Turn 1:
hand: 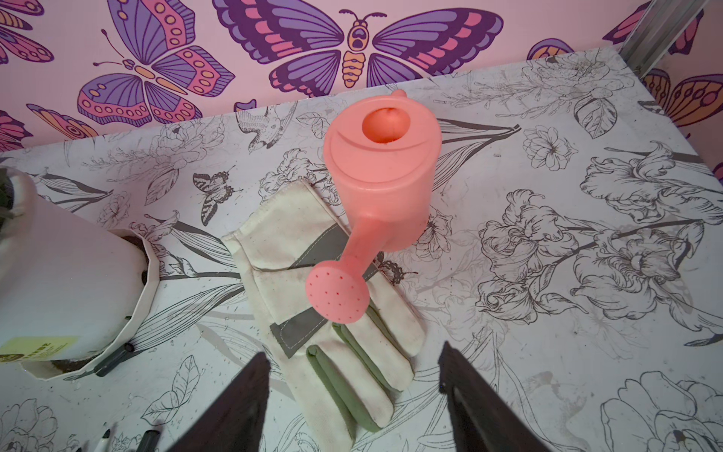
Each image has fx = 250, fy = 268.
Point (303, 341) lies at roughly 25.1 cm from the camera.
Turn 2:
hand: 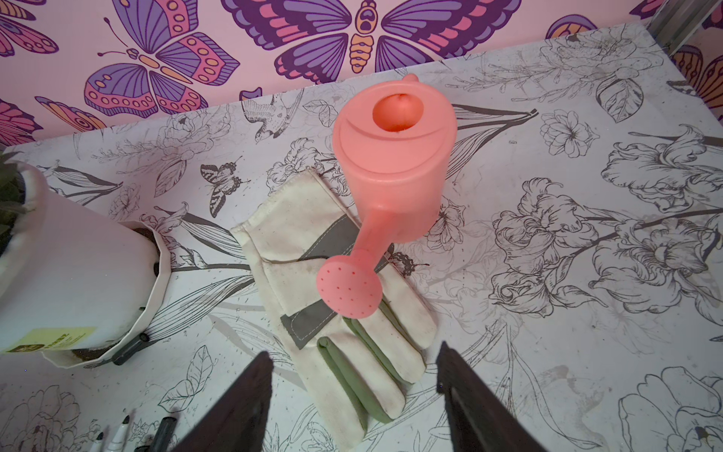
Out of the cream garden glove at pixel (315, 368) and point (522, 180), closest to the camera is the cream garden glove at pixel (315, 368).
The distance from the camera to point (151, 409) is 26.2 cm.
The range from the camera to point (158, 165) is 40.7 cm.
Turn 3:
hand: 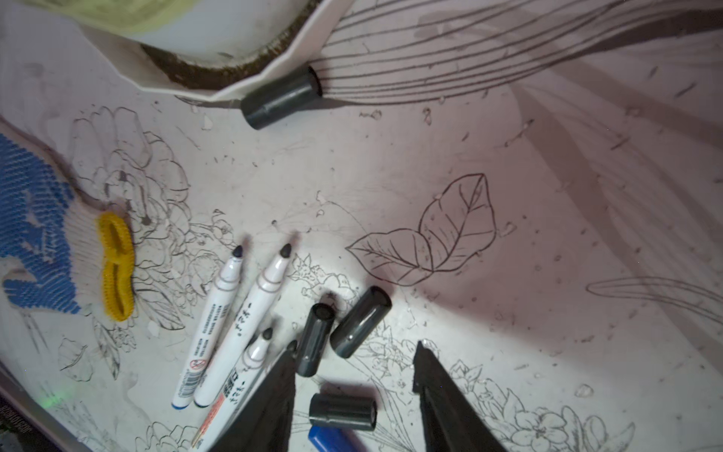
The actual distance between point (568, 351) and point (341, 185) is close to 11.4 cm.
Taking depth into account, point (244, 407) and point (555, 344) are 11.7 cm apart.
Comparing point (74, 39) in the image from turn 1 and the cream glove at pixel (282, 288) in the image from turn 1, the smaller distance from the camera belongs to the cream glove at pixel (282, 288) in the image from turn 1.
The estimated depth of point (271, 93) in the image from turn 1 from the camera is 43.0 cm.
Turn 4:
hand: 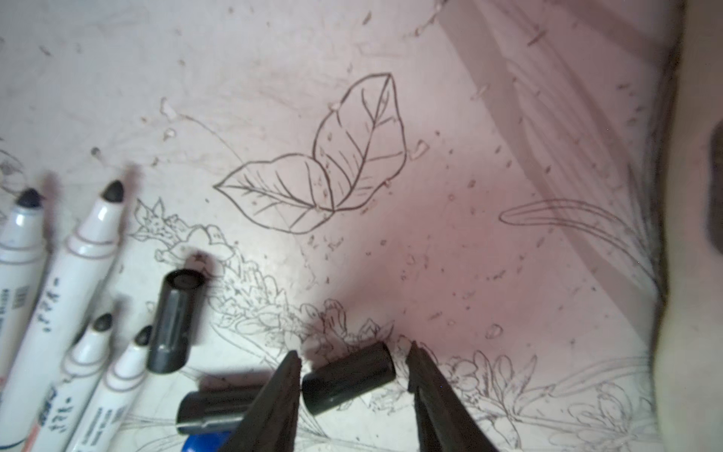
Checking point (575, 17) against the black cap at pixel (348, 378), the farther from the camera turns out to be the black cap at pixel (348, 378).
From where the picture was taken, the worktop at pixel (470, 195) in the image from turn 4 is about 8.4 cm away.
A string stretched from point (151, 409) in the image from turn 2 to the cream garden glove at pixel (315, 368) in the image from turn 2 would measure 18.1 cm.
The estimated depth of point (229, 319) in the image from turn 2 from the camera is 28.2 cm.
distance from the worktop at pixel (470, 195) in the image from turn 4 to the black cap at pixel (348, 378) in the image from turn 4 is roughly 7.6 cm
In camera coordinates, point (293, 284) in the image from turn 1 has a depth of 27.5 cm.
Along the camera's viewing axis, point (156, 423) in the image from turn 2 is 25.6 cm out.
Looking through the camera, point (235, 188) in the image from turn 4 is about 8.6 cm away.
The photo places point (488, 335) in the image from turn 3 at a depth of 11.1 cm.
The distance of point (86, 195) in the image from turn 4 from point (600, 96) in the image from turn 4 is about 16.8 cm.
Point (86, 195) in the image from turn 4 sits 8.8 cm from the camera.
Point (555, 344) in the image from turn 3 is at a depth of 10.4 cm.
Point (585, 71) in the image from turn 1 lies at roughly 34.9 cm from the camera.
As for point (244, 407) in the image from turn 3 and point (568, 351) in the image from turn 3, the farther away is point (568, 351) in the image from turn 3.
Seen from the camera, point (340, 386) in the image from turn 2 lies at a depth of 23.1 cm.
